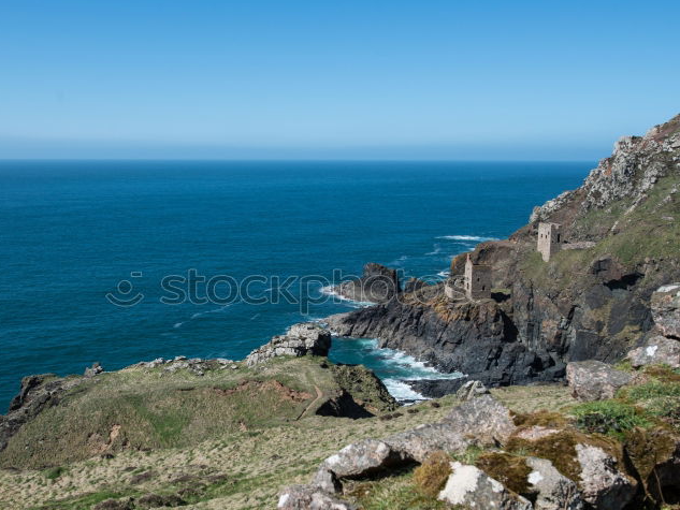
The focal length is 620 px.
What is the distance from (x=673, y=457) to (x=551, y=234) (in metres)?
74.3

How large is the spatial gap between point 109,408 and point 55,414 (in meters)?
4.11

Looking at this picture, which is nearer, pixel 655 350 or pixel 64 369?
pixel 655 350

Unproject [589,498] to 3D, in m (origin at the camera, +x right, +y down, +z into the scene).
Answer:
(3.65, 3.60, 9.20)

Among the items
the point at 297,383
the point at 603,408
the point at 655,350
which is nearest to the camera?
the point at 603,408

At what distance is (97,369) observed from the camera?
5031 centimetres

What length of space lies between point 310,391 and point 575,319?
131 feet

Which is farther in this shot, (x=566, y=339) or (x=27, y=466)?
(x=566, y=339)

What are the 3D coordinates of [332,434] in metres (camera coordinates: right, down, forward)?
(-0.44, 9.84, 33.25)

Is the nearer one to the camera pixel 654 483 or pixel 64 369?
pixel 654 483

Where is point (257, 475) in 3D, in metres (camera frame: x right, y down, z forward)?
(-3.62, 9.63, 26.19)

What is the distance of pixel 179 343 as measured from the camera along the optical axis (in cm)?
7346

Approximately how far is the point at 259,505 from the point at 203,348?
54.3m

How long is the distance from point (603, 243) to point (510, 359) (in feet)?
66.5

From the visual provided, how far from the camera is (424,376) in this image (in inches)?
2630

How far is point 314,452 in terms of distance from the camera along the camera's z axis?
94.1ft

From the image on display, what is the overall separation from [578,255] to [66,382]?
60.3 m

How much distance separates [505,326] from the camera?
2875 inches

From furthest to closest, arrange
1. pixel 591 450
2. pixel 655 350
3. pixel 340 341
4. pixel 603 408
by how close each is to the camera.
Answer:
pixel 340 341 → pixel 655 350 → pixel 603 408 → pixel 591 450

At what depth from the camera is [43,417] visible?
4100 cm

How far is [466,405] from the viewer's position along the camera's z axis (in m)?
13.1

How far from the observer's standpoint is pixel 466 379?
65206mm

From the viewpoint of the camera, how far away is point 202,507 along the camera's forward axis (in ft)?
70.9
